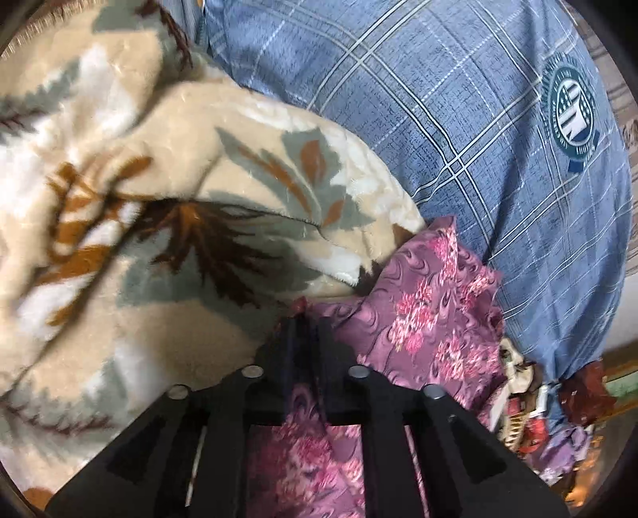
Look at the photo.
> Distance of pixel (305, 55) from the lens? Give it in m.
The camera is 0.167 m from pixel (305, 55).
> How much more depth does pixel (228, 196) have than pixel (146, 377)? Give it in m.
By about 0.043 m.
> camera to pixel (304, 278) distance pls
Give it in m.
That's 0.140 m.
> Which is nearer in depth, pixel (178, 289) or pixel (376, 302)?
Pixel (178, 289) is the nearer one.
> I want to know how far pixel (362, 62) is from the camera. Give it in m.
I'd estimate 0.166 m.
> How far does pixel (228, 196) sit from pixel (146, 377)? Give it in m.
roughly 0.096 m
